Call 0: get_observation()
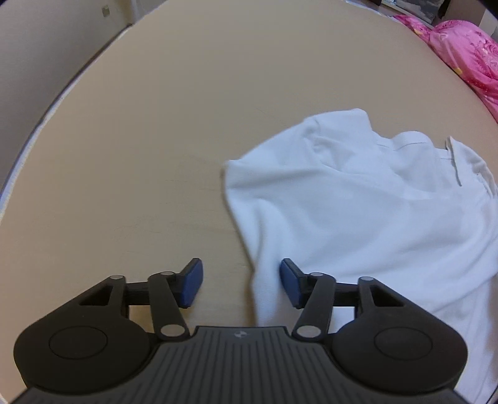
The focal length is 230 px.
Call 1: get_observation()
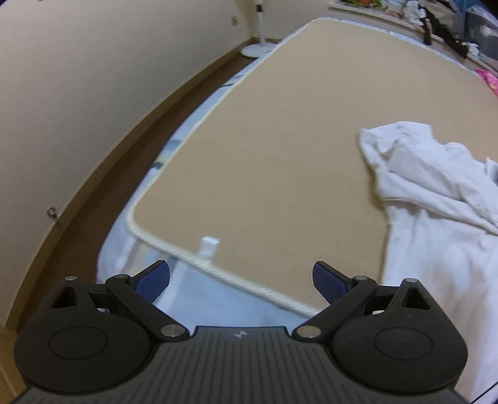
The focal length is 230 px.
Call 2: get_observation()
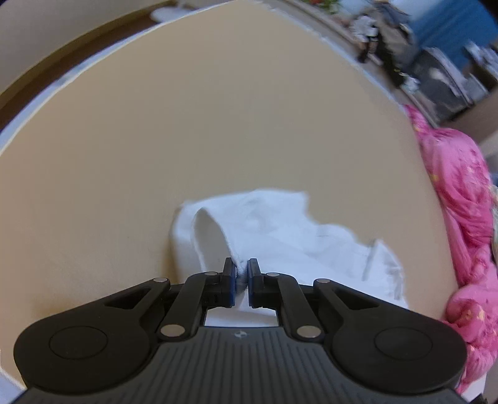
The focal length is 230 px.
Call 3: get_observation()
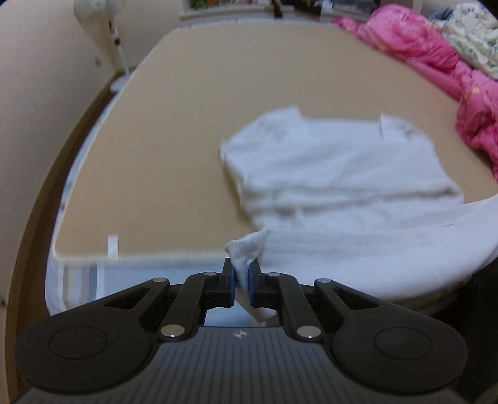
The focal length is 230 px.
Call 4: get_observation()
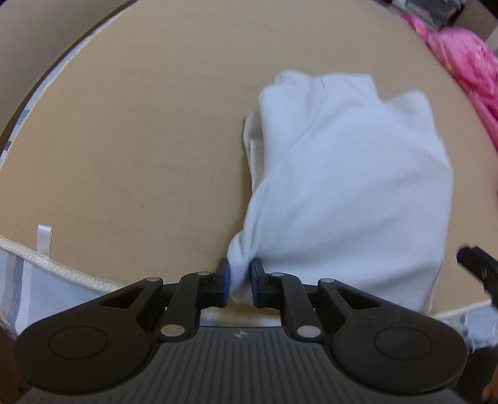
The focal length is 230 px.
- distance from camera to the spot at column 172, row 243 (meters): 0.186
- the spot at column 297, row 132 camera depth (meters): 0.173
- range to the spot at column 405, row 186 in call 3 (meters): 0.321
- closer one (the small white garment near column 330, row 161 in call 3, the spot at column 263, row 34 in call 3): small white garment near column 330, row 161 in call 3
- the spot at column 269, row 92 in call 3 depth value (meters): 0.544
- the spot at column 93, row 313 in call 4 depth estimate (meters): 0.059
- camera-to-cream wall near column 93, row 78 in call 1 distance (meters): 0.786
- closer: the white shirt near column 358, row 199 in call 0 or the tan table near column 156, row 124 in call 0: white shirt
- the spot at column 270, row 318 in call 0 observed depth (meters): 0.153
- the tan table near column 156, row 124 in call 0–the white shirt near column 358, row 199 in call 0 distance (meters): 0.224
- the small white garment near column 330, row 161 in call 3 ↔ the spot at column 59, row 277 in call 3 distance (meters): 0.513
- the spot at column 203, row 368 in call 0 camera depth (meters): 0.046
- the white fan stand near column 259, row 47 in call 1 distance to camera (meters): 1.628
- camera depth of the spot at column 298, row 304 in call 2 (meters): 0.076
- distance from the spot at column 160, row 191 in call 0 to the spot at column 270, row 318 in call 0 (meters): 0.141
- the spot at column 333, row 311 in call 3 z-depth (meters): 0.071
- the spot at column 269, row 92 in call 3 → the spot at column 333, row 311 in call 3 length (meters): 0.581
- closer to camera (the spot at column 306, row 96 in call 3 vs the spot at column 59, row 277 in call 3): spot at column 59, row 277 in call 3
